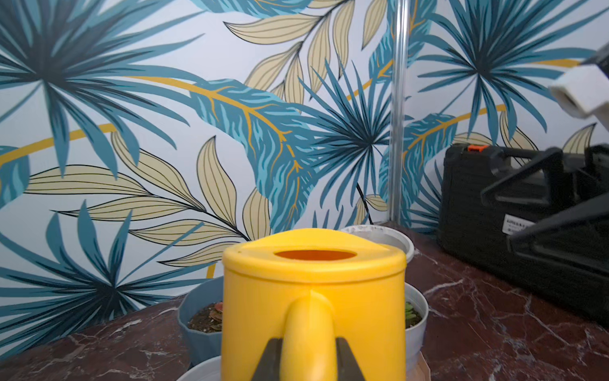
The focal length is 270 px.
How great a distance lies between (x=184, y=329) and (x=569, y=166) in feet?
1.58

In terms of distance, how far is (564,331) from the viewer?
0.49 m

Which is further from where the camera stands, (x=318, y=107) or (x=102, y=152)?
(x=318, y=107)

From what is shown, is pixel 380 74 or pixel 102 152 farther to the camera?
pixel 380 74

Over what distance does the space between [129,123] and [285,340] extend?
2.037 feet

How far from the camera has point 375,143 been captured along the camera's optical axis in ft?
3.11

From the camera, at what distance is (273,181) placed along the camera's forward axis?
76.3 cm

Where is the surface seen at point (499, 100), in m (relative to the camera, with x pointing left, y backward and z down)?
(-0.498, -0.688, -0.215)

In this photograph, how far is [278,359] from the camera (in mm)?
82

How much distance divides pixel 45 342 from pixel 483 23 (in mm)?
1209

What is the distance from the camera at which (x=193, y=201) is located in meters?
0.66

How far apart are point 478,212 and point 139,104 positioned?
79.9 centimetres

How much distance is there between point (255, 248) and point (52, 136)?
1.906 ft

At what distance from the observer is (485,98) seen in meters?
0.72

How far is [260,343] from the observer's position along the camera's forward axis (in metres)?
0.10

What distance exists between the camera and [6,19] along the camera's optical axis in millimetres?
447

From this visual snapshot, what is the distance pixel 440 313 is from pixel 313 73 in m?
0.64

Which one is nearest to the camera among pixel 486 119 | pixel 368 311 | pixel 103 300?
pixel 368 311

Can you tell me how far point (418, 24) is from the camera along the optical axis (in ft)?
2.78

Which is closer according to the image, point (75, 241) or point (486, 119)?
point (75, 241)

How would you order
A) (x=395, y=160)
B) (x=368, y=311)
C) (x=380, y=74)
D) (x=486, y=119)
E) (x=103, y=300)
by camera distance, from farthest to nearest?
(x=395, y=160) → (x=380, y=74) → (x=486, y=119) → (x=103, y=300) → (x=368, y=311)

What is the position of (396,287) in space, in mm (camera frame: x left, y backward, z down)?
(-40, -116, 39)

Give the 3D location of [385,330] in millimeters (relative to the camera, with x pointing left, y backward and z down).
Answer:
(-33, -109, 53)
